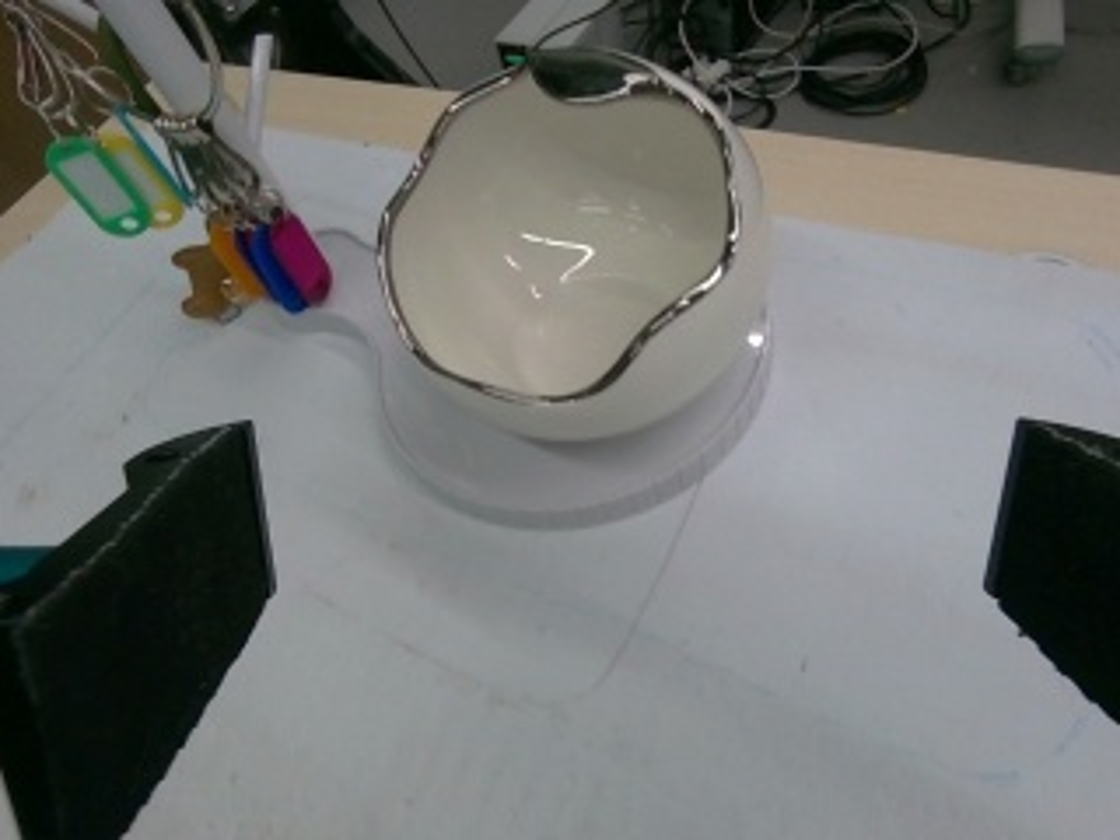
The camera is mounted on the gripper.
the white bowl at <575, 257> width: 12.1 cm
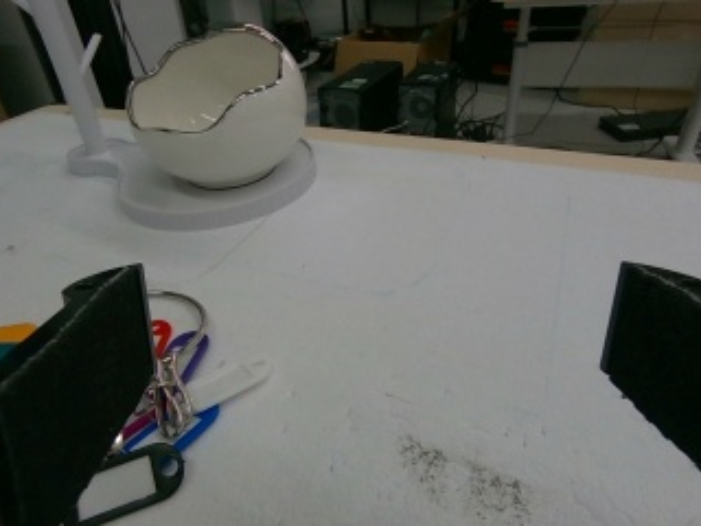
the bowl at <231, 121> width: 12.6 cm
